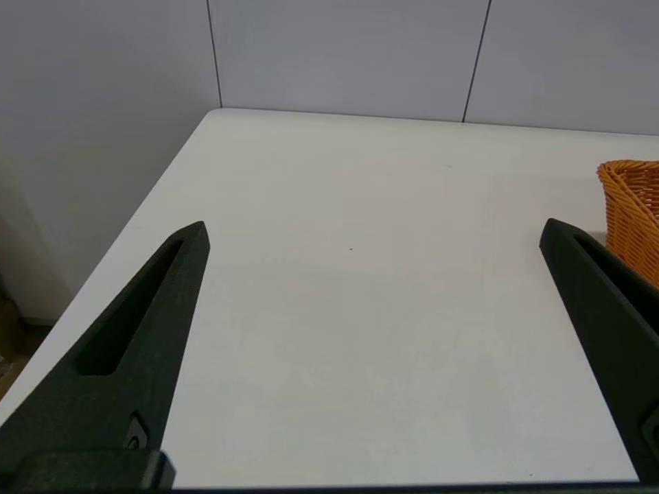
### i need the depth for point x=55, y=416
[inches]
2.6 inches.

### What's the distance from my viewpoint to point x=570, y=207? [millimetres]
533 millimetres.

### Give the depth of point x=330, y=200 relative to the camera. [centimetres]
51.3 centimetres.

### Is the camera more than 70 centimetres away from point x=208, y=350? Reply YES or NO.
NO.

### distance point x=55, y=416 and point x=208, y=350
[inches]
11.4 inches.

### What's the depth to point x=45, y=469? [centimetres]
5.8 centimetres.

